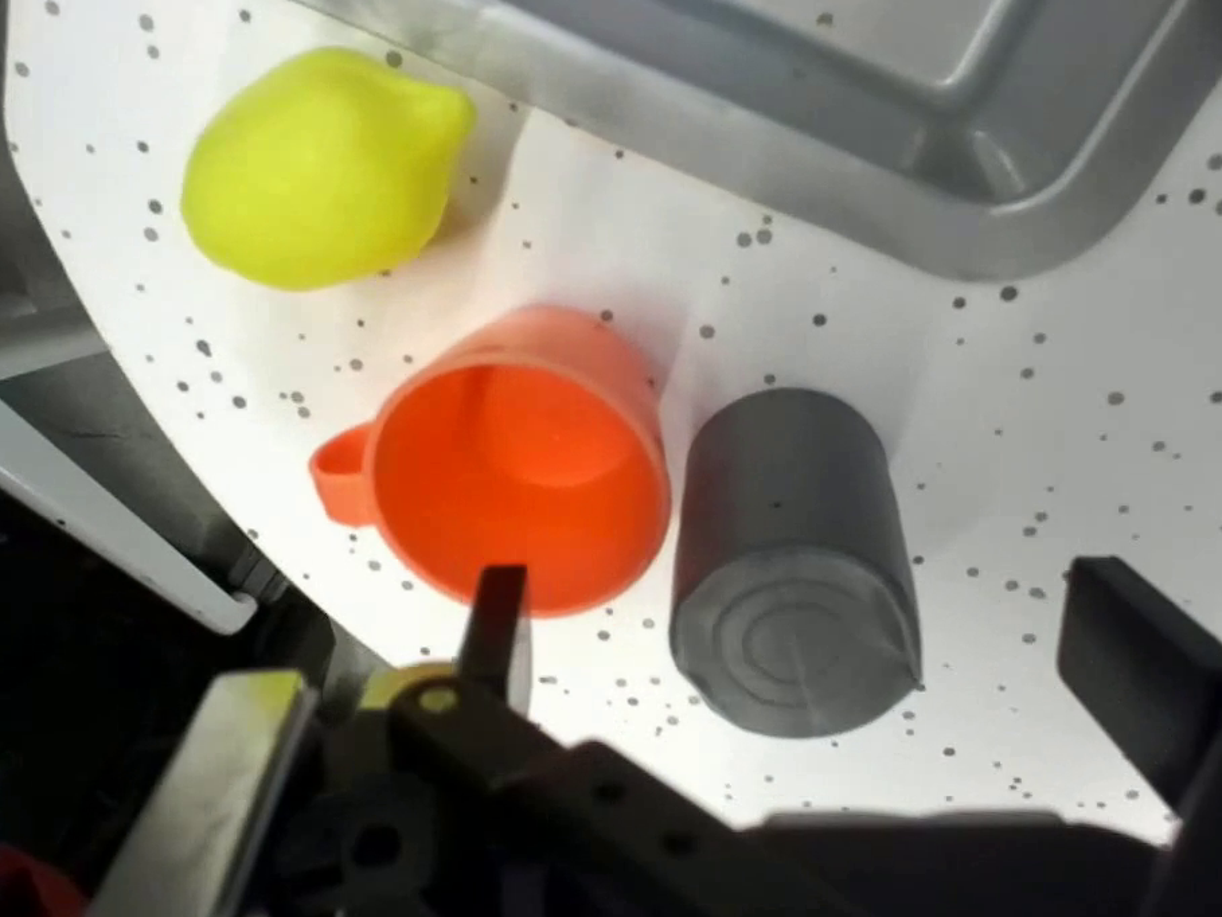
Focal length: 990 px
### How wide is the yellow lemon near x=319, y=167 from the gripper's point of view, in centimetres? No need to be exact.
4cm, roughly.

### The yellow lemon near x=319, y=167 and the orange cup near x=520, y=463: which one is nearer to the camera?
I'd say the yellow lemon.

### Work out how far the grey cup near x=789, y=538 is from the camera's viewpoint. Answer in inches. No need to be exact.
That's 6in.

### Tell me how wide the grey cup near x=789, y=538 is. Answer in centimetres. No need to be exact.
That'd be about 4cm.

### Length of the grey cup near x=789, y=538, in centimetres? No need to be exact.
Looks like 7cm.

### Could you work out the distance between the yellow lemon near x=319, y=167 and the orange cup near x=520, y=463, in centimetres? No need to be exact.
They're about 8cm apart.

